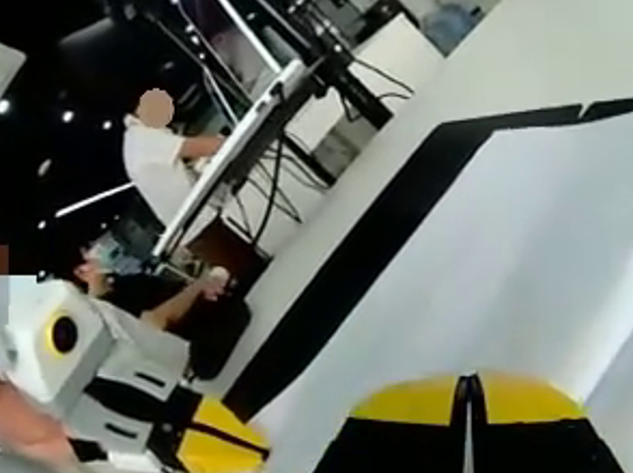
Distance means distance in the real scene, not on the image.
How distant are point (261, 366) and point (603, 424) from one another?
0.287 meters

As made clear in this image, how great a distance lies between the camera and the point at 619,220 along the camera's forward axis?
0.124 meters

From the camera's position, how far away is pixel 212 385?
0.429 meters

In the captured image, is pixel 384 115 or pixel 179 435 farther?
pixel 384 115

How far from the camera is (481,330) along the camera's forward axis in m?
0.159

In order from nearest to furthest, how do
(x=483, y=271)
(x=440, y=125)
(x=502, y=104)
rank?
(x=483, y=271) < (x=502, y=104) < (x=440, y=125)

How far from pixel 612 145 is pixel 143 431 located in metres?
0.290

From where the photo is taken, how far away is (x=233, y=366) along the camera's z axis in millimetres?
409

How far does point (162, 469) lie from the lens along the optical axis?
0.783ft

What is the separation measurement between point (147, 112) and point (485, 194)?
2379mm

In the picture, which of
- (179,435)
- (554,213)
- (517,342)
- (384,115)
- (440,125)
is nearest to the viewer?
(517,342)

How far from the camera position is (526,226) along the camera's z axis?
0.573ft

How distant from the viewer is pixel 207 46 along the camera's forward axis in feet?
2.432

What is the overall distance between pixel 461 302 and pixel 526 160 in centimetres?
8.7

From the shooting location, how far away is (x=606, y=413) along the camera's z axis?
0.286 ft

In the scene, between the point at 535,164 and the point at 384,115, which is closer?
the point at 535,164

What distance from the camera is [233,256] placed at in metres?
2.150

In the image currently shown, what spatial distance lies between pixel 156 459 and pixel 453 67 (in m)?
0.486

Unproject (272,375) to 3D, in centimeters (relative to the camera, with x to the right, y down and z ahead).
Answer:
(-3.6, 9.8, 31.7)

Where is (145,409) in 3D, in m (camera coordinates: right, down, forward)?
(-0.112, 0.106, 0.255)

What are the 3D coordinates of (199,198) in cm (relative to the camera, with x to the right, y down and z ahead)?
(-12.8, -3.7, 48.0)

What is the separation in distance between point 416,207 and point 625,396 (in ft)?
0.720

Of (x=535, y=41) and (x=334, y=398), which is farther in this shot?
(x=535, y=41)
